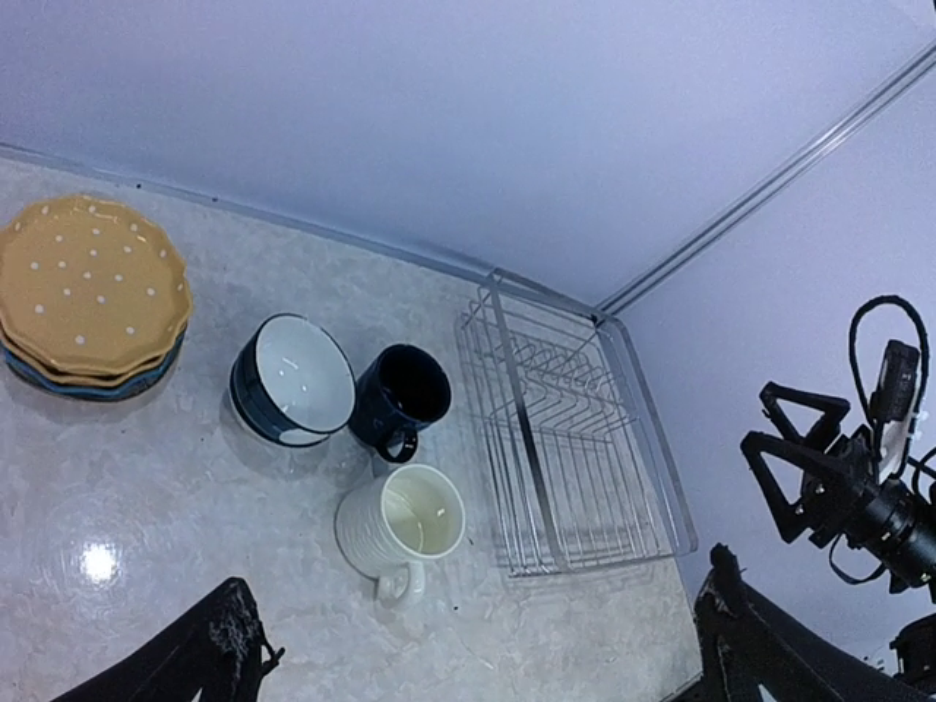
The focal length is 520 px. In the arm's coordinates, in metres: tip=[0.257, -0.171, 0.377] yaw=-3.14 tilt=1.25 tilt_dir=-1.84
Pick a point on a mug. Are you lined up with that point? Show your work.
Mug: at (382, 525)
Going straight down, the gripper lands at: (186, 657)
Error right in the picture: about 0.128 m
Error up in the picture: about 0.135 m
Picture right, in the arm's axes = (cos(yaw), sin(yaw)) = (cos(-3.14), sin(-3.14)) = (-1.000, -0.002)
Picture up, in the arm's axes = (-sin(yaw), cos(yaw)) = (0.002, -1.000)
Move = error right * picture right + error up * picture up = 0.128 * (-1.000, -0.002) + 0.135 * (0.002, -1.000) = (-0.128, -0.135) m
New position = tip + move = (0.257, -0.171) + (-0.128, -0.135) = (0.129, -0.306) m
Distance to move = sqrt((-0.128)^2 + (-0.135)^2) = 0.186 m
Lined up (within 0.02 m)? 0.186 >= 0.02, so no
